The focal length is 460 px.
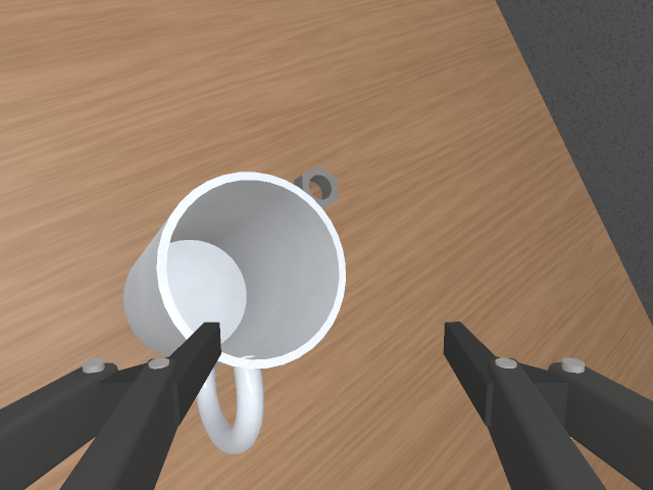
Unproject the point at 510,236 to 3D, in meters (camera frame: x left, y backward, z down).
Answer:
(-0.161, -0.399, -0.008)

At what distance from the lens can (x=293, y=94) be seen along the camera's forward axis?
0.319 metres

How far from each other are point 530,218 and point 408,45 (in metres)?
0.188

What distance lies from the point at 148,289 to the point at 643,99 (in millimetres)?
541

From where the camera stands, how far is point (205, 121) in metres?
0.284

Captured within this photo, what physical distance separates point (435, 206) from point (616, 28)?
0.311 metres

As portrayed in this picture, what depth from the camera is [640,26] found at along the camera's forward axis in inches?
18.09

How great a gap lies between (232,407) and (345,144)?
0.193m

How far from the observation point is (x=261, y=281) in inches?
9.79

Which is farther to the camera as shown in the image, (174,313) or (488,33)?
(488,33)

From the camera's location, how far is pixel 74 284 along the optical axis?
233 mm

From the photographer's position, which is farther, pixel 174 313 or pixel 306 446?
pixel 306 446

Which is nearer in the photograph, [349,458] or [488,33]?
[349,458]

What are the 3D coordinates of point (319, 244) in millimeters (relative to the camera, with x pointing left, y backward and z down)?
(3, -187, 0)

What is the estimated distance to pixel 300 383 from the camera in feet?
0.923

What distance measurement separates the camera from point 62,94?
9.75 inches

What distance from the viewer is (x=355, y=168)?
33.3 centimetres
